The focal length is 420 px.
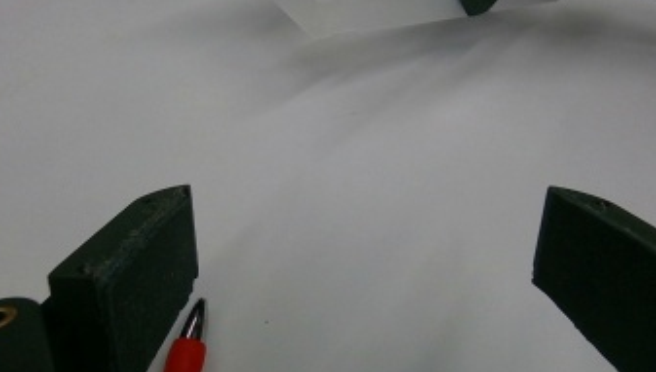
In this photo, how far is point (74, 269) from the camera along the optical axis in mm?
64

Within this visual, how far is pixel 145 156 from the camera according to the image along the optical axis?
20.6cm

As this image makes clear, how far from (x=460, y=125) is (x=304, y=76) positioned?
99mm

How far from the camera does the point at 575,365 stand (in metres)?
0.15

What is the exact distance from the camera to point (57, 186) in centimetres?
19.0

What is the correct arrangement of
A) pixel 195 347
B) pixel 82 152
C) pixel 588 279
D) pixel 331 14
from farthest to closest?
1. pixel 331 14
2. pixel 82 152
3. pixel 195 347
4. pixel 588 279

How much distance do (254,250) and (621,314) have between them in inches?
5.15

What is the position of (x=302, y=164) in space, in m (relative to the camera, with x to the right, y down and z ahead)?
(-0.013, -0.011, 0.212)

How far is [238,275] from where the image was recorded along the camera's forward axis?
6.60 inches

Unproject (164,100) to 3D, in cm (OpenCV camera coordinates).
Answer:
(-9.2, -4.8, 23.7)

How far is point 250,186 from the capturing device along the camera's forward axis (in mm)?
199

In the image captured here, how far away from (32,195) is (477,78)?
0.26m

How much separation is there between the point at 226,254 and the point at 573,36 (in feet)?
1.04

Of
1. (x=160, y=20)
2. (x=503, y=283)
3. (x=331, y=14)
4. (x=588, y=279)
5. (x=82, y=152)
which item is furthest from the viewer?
(x=160, y=20)

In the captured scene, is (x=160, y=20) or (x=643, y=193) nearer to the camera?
(x=643, y=193)

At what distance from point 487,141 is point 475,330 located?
11.4cm

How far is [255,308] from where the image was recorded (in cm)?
15.9

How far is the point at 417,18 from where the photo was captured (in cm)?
24.8

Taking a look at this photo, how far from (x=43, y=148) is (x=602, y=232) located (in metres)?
0.23

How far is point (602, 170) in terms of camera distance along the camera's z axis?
226 mm

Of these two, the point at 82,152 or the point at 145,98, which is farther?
the point at 145,98

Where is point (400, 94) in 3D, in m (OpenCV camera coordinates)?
(0.044, -0.056, 0.258)

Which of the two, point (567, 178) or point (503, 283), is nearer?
point (503, 283)
